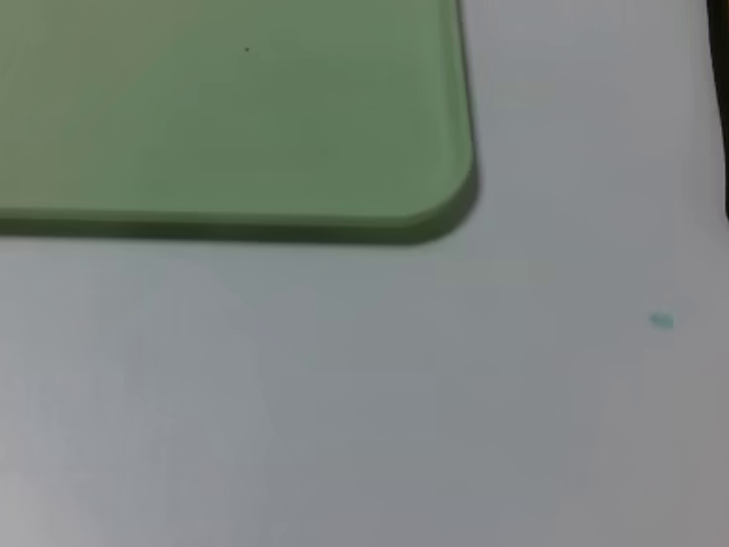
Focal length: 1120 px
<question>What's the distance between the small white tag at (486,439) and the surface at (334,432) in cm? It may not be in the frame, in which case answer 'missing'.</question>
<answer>missing</answer>
